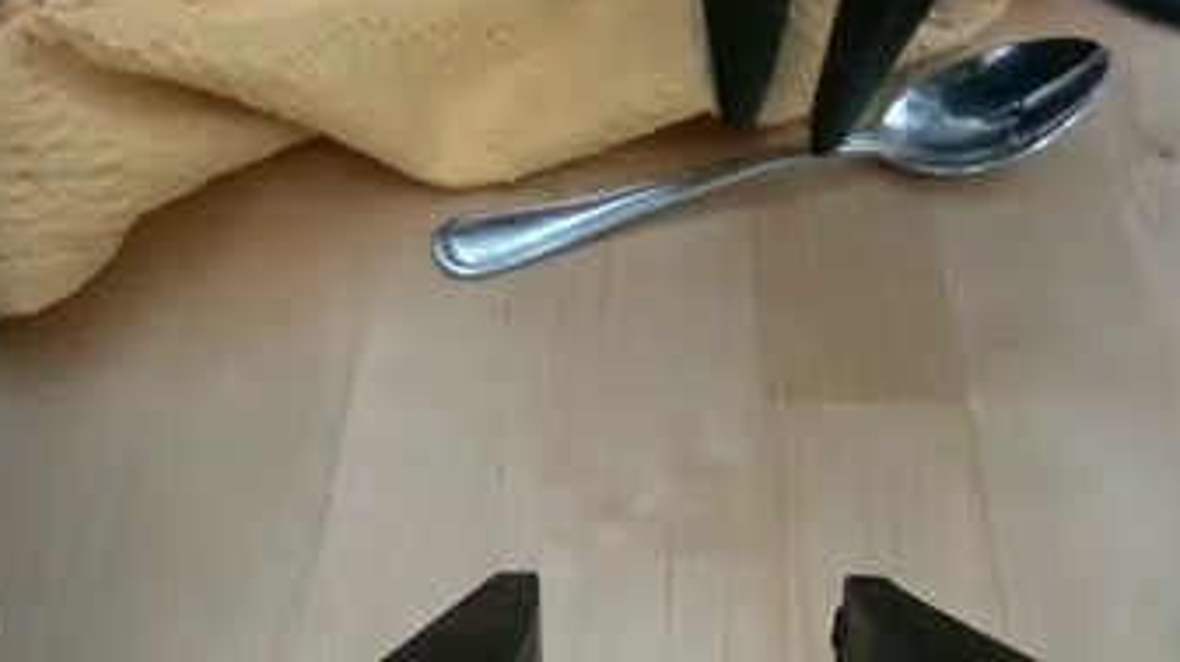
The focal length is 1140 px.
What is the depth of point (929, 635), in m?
0.09
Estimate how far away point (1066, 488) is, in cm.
23.7
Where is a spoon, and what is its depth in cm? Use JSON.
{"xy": [982, 110], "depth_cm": 29.3}
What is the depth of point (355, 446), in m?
0.25
